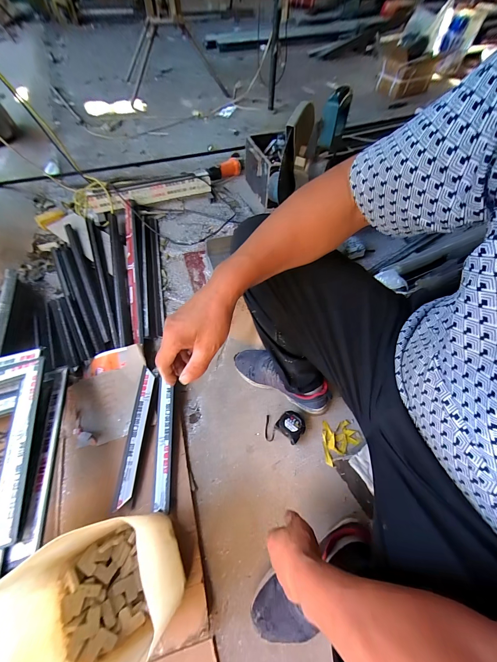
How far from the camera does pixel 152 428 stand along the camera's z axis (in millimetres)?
668

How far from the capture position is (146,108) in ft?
5.462

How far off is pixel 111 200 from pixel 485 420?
1.267 m

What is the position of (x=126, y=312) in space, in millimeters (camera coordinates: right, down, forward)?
(-396, -59, 835)

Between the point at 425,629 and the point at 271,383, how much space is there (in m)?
0.513

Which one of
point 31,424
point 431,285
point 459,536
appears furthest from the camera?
point 431,285

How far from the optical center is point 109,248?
96.7cm

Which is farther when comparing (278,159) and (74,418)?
(278,159)

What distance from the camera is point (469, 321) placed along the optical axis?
0.712ft

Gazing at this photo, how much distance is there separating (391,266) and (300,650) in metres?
1.007

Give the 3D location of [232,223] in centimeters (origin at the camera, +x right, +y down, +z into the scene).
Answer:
(-6.6, -44.3, 106.8)

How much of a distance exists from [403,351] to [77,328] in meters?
0.836

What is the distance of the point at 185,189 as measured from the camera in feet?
3.746

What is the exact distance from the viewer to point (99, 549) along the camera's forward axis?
0.510m

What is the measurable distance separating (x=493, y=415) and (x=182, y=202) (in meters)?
1.272

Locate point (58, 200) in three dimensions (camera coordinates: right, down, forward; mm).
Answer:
(-834, -575, 1135)

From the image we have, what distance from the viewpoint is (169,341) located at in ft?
1.070

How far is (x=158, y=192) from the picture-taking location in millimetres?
1107

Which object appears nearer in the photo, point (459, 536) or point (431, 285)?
point (459, 536)

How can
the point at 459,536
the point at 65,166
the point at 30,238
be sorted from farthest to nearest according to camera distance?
the point at 65,166 → the point at 30,238 → the point at 459,536

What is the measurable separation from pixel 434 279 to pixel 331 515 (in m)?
0.775

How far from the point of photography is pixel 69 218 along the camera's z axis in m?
1.037
